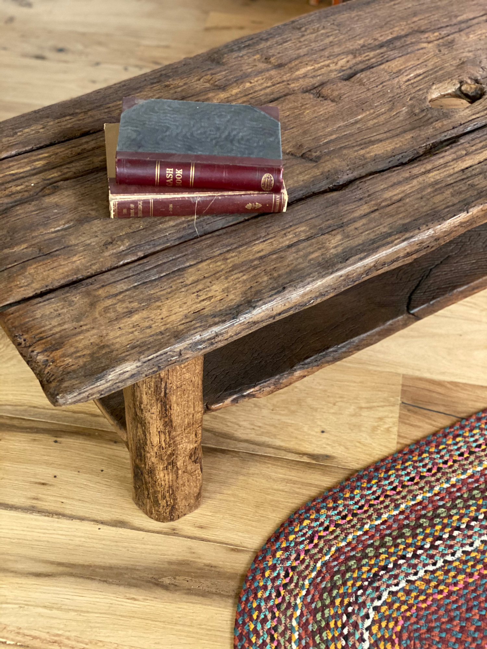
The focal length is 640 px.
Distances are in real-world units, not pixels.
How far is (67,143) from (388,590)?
80 cm

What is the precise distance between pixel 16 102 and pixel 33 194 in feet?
3.57

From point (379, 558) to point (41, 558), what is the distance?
52cm

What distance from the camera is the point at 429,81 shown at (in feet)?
3.41

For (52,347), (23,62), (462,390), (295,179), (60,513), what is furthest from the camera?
(23,62)

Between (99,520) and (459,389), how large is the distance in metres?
0.71

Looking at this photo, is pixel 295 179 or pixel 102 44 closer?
pixel 295 179

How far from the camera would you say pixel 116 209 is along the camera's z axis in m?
0.80

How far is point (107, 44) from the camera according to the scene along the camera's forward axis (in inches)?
79.7

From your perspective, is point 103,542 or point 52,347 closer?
point 52,347

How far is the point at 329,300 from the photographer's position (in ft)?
3.54

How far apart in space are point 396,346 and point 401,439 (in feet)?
0.74

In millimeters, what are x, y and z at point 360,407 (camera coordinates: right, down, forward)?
(221, 157, 1207)

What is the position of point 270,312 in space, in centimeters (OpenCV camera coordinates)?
(3, -1, 75)

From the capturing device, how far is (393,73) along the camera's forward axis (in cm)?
105

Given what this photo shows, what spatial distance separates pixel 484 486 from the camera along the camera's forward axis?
1069mm

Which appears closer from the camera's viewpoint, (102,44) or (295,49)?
(295,49)

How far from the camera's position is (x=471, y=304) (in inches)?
54.6

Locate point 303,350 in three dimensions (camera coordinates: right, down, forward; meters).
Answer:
(0.09, 0.04, 0.99)

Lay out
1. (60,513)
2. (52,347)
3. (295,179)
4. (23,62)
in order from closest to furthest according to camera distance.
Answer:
(52,347) < (295,179) < (60,513) < (23,62)

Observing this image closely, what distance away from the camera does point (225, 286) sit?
2.48ft

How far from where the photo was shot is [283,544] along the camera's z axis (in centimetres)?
100

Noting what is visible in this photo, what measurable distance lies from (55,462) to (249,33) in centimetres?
158
